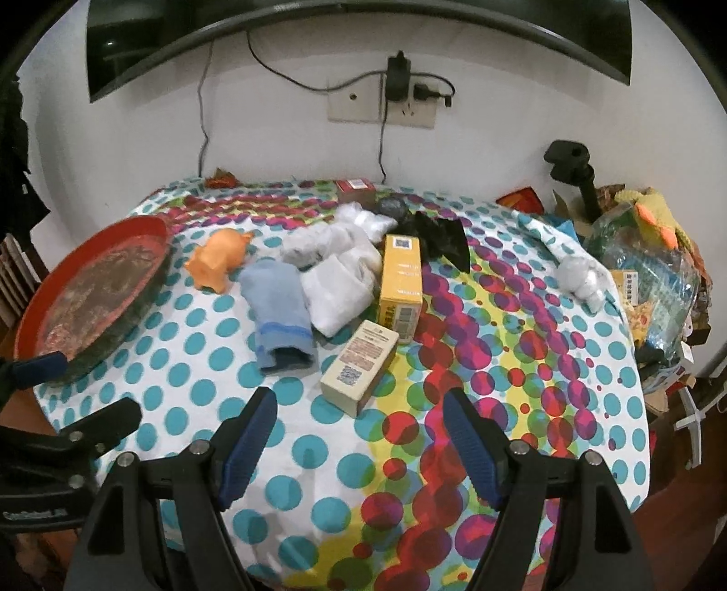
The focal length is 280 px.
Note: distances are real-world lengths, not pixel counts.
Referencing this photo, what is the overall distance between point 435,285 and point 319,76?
0.377 m

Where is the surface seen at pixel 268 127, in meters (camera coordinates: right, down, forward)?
(-0.160, -0.331, 0.399)

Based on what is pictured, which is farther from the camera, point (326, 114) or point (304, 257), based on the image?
point (326, 114)

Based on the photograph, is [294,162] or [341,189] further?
[294,162]

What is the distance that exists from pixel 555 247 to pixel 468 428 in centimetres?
34.0

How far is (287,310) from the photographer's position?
0.659 ft

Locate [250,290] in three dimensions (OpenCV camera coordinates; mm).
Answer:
(-83, -18, 205)

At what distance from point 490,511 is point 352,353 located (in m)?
0.149

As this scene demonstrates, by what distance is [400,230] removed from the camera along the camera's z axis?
31.6cm

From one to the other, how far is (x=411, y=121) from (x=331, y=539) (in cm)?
50.7

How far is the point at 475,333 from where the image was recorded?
0.787 feet

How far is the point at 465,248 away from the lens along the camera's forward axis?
26.5 cm

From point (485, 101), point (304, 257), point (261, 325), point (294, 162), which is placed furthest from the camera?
point (294, 162)

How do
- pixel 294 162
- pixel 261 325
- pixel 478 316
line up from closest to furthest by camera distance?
pixel 261 325 < pixel 478 316 < pixel 294 162

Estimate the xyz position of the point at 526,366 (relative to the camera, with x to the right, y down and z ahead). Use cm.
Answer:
(14.9, 4.6, 21.4)

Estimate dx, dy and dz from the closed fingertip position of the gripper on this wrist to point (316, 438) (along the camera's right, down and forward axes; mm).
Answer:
(-30, 49, 48)

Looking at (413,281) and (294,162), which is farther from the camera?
(294,162)

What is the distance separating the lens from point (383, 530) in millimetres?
134

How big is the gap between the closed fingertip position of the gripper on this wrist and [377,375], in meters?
0.060

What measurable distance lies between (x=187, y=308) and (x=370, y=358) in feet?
0.668

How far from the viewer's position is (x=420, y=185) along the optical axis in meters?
0.444

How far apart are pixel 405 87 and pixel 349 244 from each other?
26.1cm

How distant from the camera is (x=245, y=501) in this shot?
0.468 feet

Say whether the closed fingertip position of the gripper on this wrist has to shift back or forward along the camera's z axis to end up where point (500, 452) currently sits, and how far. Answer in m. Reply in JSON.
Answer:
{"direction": "back", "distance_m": 0.059}

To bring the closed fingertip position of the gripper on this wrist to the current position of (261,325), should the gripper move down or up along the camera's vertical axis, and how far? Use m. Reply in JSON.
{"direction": "up", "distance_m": 0.028}

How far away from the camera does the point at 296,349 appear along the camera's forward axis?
0.746 ft

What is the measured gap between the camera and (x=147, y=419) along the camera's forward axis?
0.565 ft
